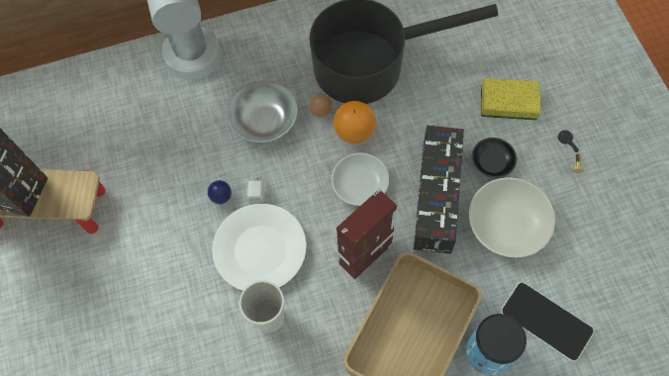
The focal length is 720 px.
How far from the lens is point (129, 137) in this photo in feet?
4.327

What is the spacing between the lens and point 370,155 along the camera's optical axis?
1.268m

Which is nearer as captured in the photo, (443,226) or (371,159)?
(443,226)

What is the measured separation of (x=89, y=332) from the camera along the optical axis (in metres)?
1.176

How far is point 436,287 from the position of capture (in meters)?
1.186

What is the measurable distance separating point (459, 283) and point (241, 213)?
38.5 cm

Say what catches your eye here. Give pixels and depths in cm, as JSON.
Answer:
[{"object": "bowl", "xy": [261, 112], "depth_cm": 132.7}, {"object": "can", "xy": [496, 344], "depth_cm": 104.0}, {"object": "sponge", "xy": [510, 99], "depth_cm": 129.6}]

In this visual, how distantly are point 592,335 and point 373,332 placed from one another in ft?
1.150

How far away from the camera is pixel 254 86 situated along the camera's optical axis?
1323mm

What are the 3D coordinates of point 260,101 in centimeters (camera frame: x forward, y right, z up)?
(133.4, -13.6, 16.0)

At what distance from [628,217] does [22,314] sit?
103.4 centimetres

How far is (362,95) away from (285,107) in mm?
144

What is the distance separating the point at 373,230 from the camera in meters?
1.056

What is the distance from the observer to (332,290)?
119.3 cm

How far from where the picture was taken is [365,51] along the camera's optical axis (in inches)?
54.09

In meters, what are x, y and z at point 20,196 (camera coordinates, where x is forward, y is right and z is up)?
(1.147, -0.496, -0.013)
